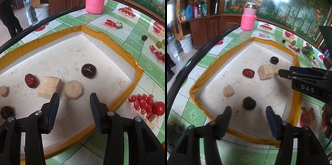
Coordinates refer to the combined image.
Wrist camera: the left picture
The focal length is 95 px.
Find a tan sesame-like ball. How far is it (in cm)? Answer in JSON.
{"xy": [73, 92], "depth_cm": 14.4}
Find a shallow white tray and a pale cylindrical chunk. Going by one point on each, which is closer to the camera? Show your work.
Shallow white tray: at (111, 60), depth ≈ 19.4 cm
Pale cylindrical chunk: at (49, 89), depth ≈ 13.1 cm
Comparison: 13.1 < 19.4
Answer: pale cylindrical chunk
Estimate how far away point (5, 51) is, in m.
0.217
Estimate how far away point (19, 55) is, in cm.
17.8
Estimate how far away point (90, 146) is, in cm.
10.8
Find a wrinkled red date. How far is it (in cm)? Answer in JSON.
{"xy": [31, 81], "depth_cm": 15.2}
